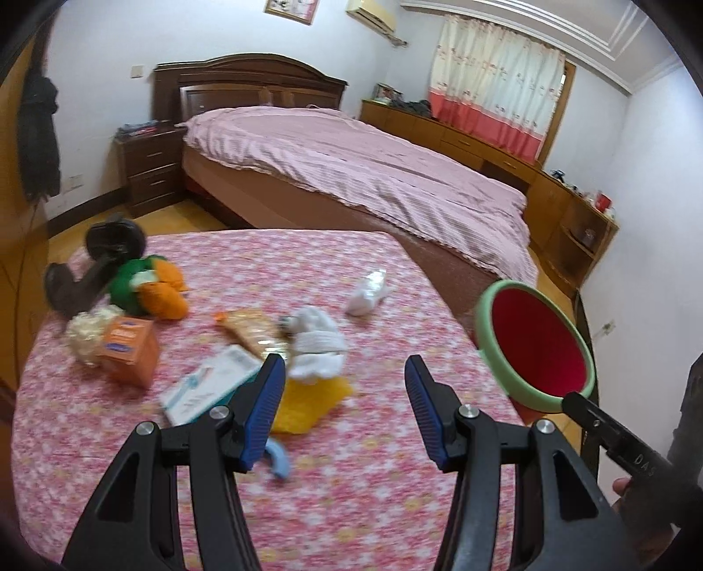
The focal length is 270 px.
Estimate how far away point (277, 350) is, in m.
0.233
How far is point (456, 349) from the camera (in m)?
0.304
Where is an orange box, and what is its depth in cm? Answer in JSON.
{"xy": [130, 349], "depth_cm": 16.3}
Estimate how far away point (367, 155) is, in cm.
130.3
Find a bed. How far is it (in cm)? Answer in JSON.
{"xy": [373, 175], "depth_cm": 94.3}
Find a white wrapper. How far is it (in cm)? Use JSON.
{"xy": [367, 292], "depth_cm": 30.6}
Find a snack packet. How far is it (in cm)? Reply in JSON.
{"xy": [255, 329], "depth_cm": 24.6}
